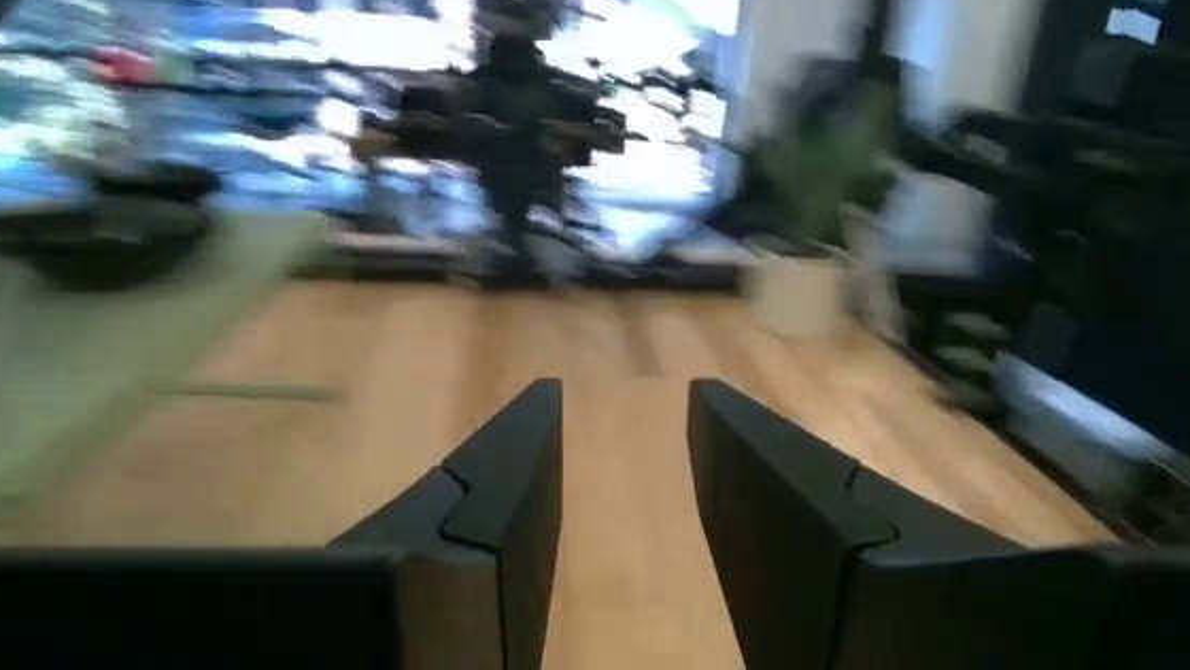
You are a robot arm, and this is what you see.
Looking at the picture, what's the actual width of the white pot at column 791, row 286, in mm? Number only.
95

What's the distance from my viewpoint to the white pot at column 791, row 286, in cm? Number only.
66.1

